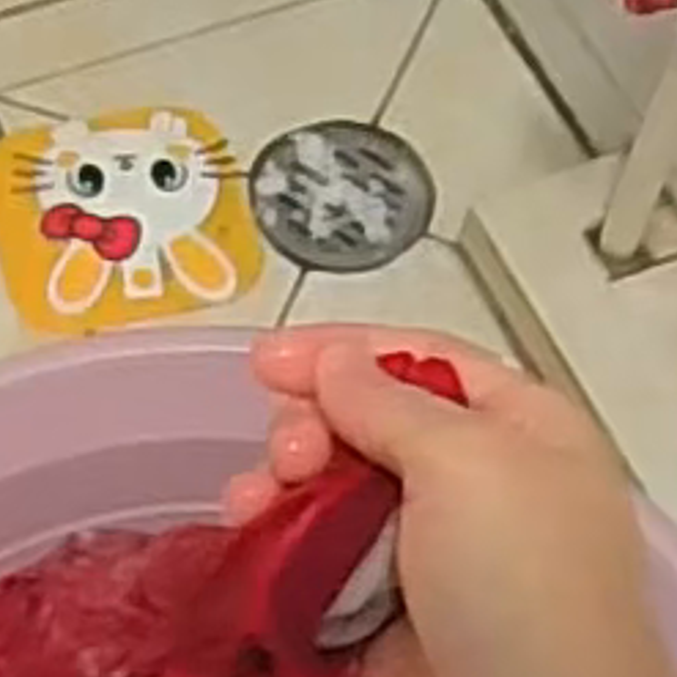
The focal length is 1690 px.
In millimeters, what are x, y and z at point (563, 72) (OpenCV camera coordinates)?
(133, -157, 1005)

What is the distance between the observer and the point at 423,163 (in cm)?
99.6

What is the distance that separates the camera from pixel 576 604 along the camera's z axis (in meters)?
0.29

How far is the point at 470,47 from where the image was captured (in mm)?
1036

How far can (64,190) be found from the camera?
3.142 feet

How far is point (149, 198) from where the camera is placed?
3.164 ft

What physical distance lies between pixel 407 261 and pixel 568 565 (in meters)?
0.67

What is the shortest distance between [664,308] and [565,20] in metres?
0.19

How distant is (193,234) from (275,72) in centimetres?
12.7

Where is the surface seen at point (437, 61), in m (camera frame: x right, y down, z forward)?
(0.060, -0.168, 1.030)

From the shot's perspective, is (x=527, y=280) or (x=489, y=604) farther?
(x=527, y=280)

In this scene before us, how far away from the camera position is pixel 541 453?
0.31 meters

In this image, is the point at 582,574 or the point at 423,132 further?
the point at 423,132

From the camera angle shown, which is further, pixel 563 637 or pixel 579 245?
pixel 579 245

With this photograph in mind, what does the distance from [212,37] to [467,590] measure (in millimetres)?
780

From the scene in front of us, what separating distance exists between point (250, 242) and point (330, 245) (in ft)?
0.15

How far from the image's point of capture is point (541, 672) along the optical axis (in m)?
0.28

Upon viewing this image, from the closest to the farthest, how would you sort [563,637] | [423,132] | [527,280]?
[563,637]
[527,280]
[423,132]

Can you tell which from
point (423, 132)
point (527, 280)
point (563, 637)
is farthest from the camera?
point (423, 132)

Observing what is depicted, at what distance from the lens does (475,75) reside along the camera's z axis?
1.02m

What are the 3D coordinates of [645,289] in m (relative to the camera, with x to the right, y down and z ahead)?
(0.164, -0.026, 0.909)

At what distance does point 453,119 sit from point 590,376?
0.683 ft

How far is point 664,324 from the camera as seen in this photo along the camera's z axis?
89.7 cm
